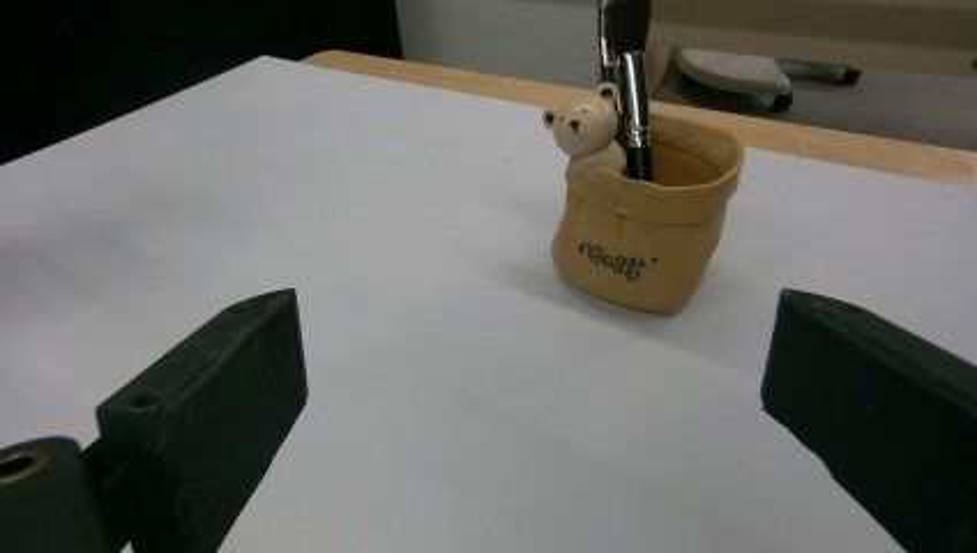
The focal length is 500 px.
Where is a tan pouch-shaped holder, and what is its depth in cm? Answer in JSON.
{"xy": [639, 229], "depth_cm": 22.0}
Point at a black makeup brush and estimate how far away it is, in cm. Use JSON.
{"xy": [630, 47], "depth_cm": 24.0}
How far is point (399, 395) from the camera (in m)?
0.231
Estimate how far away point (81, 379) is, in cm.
25.5
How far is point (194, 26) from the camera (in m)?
1.216
